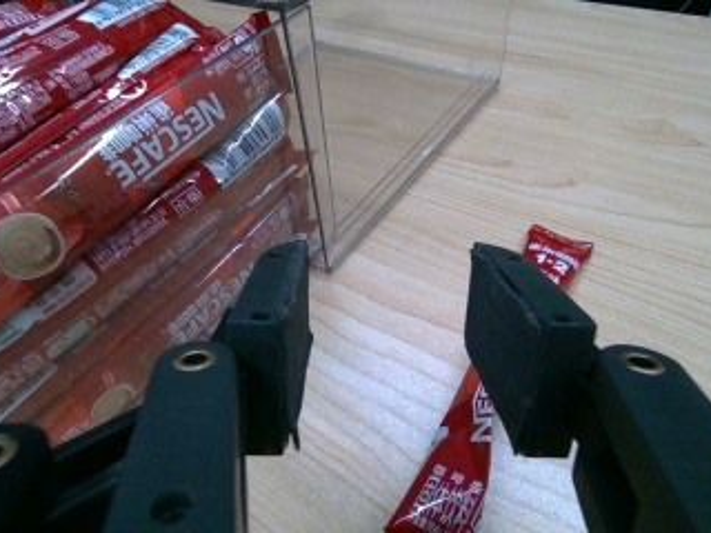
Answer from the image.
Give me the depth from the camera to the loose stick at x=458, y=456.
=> roughly 13.5 centimeters
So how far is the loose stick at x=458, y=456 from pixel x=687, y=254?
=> roughly 14.2 centimeters
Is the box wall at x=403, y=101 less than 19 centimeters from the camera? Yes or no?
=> no
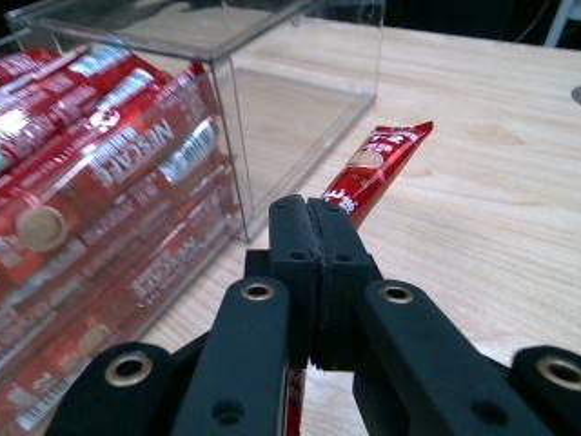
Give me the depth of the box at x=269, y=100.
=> roughly 19.8 centimeters
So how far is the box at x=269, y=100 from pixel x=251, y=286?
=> roughly 14.5 centimeters
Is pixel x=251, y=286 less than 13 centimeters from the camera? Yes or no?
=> yes
